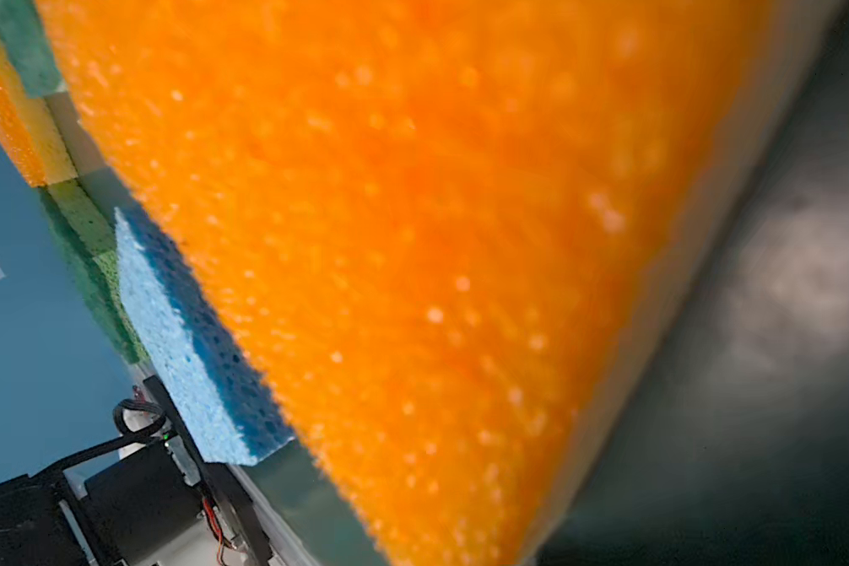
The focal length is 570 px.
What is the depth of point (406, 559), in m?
0.095
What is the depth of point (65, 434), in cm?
63.9
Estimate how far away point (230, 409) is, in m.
0.156
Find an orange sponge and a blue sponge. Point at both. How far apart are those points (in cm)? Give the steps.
Orange sponge: pixel (16, 115), depth ≈ 28.4 cm
Blue sponge: pixel (219, 393), depth ≈ 15.6 cm
Offset in the image plane ≈ 19.7 cm
Depth offset = 28.4 − 15.6 = 12.8 cm
Straight-line distance = √(offset in the image plane² + depth offset²) = √(19.7² + 12.8²) = 23.5 cm
